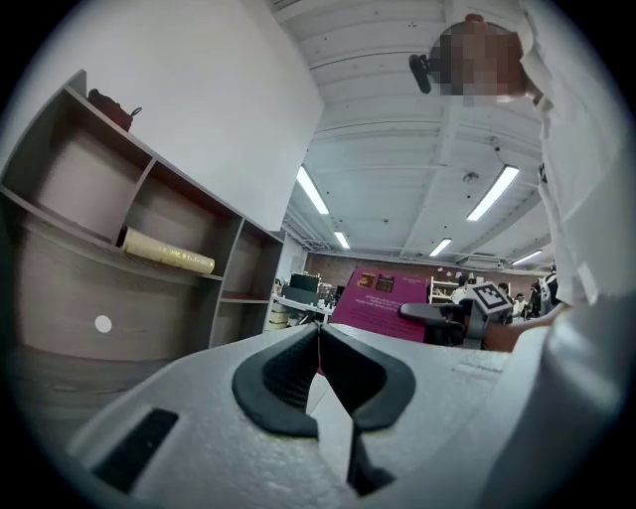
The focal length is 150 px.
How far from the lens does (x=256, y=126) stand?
22.79 inches

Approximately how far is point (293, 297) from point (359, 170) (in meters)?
2.533

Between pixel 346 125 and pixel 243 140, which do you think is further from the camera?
pixel 346 125

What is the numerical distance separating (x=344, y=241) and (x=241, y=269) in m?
3.719

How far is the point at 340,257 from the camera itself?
17.769 ft

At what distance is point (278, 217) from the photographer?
846 millimetres

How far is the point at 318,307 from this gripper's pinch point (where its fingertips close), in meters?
2.647

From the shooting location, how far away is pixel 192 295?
418 mm

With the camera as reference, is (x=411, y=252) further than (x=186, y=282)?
Yes

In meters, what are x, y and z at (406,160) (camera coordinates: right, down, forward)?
(1.203, -1.237, 1.675)

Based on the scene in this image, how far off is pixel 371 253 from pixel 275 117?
4.817 m

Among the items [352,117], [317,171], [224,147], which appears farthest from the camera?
[317,171]

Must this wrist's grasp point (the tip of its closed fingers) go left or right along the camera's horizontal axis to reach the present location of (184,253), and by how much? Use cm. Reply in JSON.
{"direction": "left", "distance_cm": 31.5}

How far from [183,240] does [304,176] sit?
5.819 ft

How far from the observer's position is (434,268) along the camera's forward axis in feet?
14.029

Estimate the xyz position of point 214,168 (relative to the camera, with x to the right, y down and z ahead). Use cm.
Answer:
(-38.7, -31.1, 45.1)

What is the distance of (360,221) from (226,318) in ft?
11.372

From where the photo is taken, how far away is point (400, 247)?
4.206 meters

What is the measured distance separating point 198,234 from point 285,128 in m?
0.808

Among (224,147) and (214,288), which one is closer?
(214,288)

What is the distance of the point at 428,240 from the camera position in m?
3.567

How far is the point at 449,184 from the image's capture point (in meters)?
1.758

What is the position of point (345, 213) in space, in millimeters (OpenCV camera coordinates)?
(630, -891, 3378)

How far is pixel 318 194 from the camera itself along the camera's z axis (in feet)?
7.230

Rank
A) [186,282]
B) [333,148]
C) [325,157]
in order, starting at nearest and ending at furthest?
[186,282] → [333,148] → [325,157]

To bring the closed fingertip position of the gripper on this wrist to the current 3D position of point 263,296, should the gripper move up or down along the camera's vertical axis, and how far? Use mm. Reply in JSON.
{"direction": "down", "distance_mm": 153}

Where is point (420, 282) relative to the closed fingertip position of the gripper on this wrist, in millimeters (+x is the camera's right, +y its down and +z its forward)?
(204, 11, 161)
